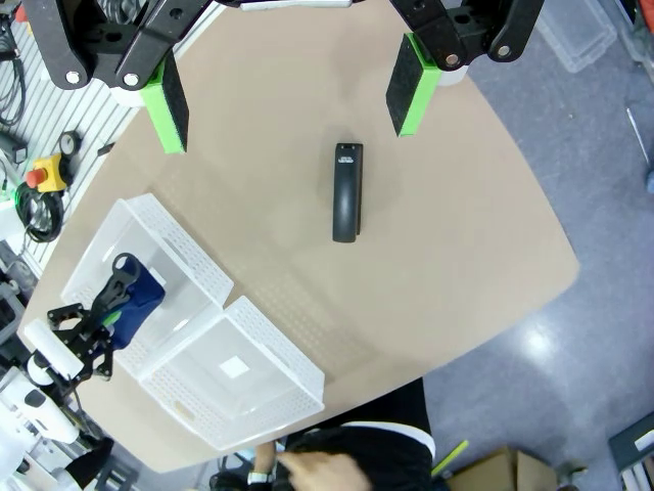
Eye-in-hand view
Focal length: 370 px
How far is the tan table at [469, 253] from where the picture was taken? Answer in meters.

0.475 metres.

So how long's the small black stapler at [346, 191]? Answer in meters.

0.116 metres.

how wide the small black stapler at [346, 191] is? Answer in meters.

0.033 metres.

